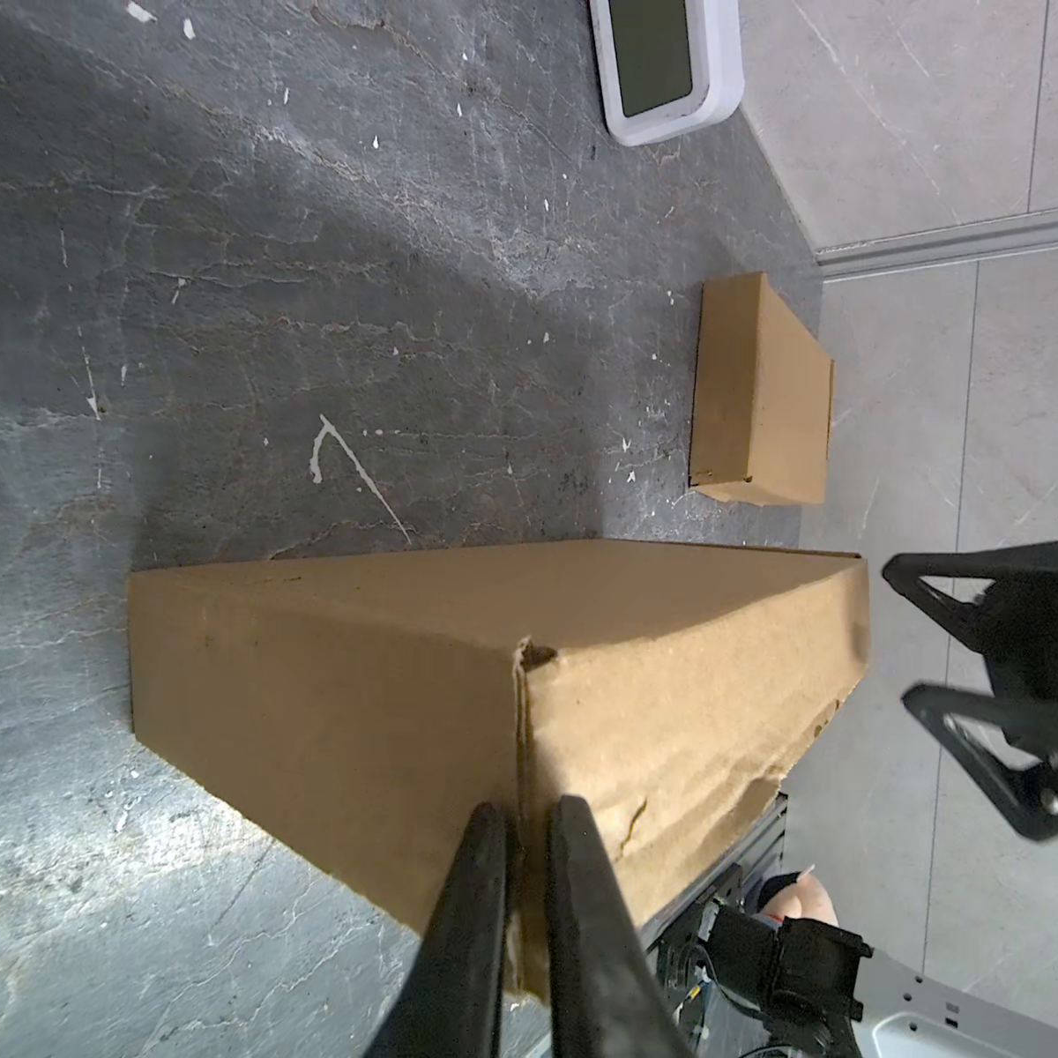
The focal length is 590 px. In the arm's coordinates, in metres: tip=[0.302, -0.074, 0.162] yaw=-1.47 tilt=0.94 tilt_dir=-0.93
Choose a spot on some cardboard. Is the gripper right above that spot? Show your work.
Cardboard: pixel (368, 692)
Where the gripper would land: (454, 808)
Error right in the image ~ -0.005 m
Error up in the image ~ 0.017 m
Image right, in the arm's axes = (cos(yaw), sin(yaw)) = (cos(-1.47), sin(-1.47)) = (0.101, -0.995)
Image up, in the arm's axes = (-sin(yaw), cos(yaw)) = (0.995, 0.101)
Move = error right * image right + error up * image up = -0.005 * (0.101, -0.995) + 0.017 * (0.995, 0.101) = (0.016, 0.007) m
New position = tip + move = (0.302, -0.074) + (0.016, 0.007) = (0.318, -0.067) m
Distance to move = sqrt(0.016**2 + 0.007**2) = 0.017 m
Lined up (within 0.02 m)? 0.017 < 0.02, so yes
